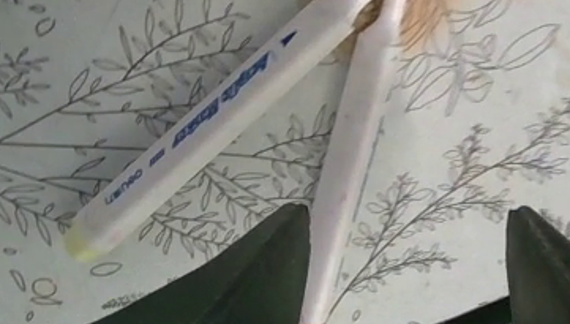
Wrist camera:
How far does the pen seen at <354, 143> lie from the point of view of this shot in inches? Roughly is fine. Tell me briefly.
Close to 7 inches.

the depth at the spot at pixel <70, 78> in inches? Roughly is fine. Tell me briefly.
It's about 7 inches away.

Estimate depth: the spot at pixel <390, 236>. Answer in inches. Roughly is fine. Tell me briefly.
I'd estimate 8 inches.

What's the distance between the pen seen at <354, 143> and the spot at pixel <16, 297> in inches? Roughly is fine. Tell me briefly.
4 inches or so.

